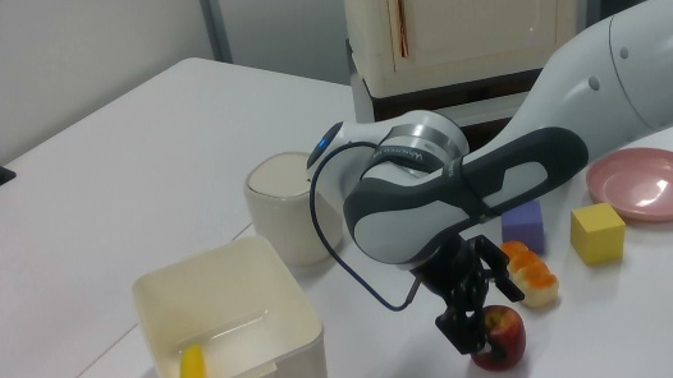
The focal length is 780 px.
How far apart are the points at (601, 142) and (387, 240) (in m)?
0.22
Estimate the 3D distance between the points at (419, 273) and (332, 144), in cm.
19.5
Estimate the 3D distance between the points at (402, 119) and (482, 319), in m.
0.28
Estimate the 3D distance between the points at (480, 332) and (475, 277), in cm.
6.7
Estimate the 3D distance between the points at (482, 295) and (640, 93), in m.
0.40
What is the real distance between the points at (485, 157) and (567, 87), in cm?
9.3
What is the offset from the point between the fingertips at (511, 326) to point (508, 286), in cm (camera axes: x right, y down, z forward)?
-0.1, -4.7, 1.8
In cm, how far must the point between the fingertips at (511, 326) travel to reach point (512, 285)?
5.1
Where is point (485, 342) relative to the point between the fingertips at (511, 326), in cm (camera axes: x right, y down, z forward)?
-3.8, 0.8, -5.3
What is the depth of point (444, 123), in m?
0.82
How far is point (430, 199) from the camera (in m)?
0.71
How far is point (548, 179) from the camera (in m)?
0.68
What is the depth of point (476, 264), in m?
0.97
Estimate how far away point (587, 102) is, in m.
0.66
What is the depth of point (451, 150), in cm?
80.6
